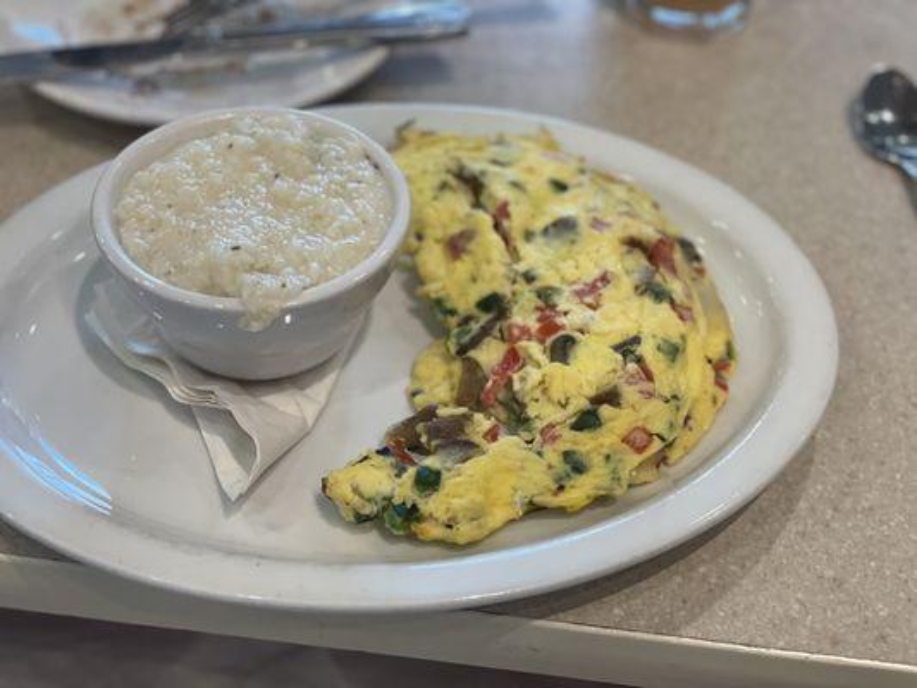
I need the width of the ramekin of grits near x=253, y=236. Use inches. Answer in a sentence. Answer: I'd estimate 4.0 in.
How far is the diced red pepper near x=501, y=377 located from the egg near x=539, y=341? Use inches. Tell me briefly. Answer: About 0.7 in.
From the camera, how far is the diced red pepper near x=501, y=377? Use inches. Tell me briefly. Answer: 20.6 in from the camera.
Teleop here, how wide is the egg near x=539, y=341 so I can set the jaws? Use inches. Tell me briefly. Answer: Somewhere near 4.3 in.
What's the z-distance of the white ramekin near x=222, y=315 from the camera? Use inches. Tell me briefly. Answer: Close to 19.7 in.
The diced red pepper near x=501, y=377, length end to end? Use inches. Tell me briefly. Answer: 0.8 in or so.
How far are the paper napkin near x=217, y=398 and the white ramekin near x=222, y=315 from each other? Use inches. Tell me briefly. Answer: Just about 1.5 in.
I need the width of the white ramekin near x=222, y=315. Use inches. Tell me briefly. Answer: roughly 3.8 in
